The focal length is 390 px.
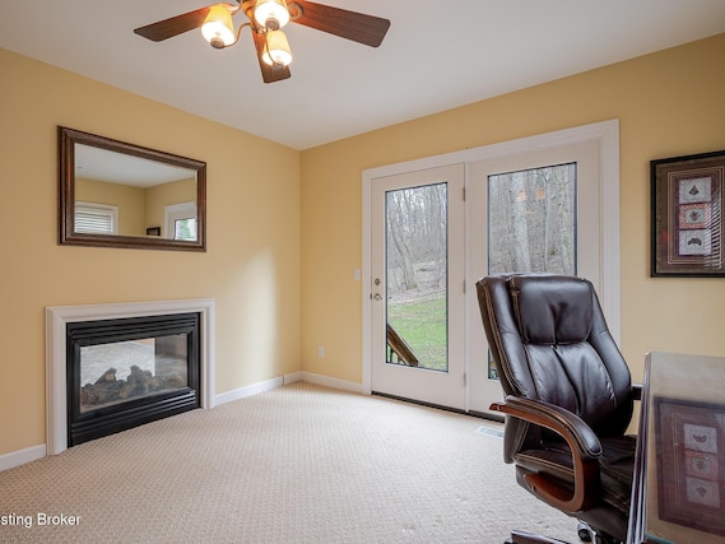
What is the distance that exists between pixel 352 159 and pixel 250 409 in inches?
98.7

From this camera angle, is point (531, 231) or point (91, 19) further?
point (531, 231)

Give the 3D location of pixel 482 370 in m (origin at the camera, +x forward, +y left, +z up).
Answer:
(3.12, -0.95, -0.78)

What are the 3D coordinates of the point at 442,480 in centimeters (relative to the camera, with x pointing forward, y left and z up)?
(219, -45, -117)

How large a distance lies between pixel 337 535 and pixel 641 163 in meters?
2.74

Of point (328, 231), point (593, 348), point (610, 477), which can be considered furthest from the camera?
point (328, 231)

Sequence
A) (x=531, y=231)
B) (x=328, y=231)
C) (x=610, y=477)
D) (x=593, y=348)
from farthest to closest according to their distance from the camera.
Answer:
(x=328, y=231) → (x=531, y=231) → (x=593, y=348) → (x=610, y=477)

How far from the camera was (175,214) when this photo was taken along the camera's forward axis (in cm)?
309

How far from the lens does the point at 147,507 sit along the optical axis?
186 centimetres

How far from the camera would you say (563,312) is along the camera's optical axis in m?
1.75

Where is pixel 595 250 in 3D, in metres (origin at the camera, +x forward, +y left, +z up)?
(2.66, -1.56, 0.15)

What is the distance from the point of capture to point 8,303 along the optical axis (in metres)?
2.23

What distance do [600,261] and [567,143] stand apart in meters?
0.85

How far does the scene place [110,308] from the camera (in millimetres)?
2645

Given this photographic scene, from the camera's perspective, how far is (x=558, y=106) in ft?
9.15

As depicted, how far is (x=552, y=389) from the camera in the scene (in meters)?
1.60

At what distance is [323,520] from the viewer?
5.95 ft

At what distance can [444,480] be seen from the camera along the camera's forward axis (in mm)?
2189

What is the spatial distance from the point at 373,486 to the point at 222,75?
276cm

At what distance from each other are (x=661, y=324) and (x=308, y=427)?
2435mm

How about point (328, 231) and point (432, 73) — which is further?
point (328, 231)

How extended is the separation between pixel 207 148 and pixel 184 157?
0.85ft

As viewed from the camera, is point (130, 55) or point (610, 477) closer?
point (610, 477)
